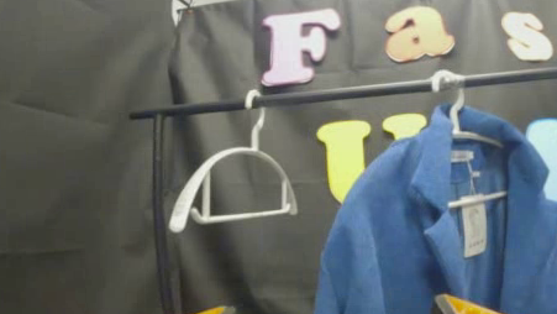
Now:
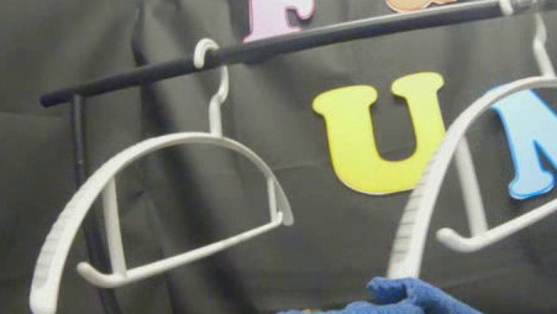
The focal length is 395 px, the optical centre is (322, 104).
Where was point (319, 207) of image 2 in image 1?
[315, 217]
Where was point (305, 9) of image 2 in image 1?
[318, 52]
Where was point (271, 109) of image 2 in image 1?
[284, 134]
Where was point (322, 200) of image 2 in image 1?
[318, 212]
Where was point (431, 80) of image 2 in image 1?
[416, 121]
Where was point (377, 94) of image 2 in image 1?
[370, 129]
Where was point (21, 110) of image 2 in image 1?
[76, 115]
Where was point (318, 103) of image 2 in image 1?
[321, 132]
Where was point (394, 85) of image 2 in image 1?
[385, 123]
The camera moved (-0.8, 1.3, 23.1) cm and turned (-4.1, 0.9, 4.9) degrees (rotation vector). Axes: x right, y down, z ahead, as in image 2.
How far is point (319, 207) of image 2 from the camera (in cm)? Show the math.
Same point in image 1: (315, 217)
Lens distortion: too large to triangulate
Depth by eye ≈ 91.2 cm
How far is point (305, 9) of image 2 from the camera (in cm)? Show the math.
Same point in image 1: (318, 52)
Lens distortion: too large to triangulate
Depth by eye ≈ 112.0 cm
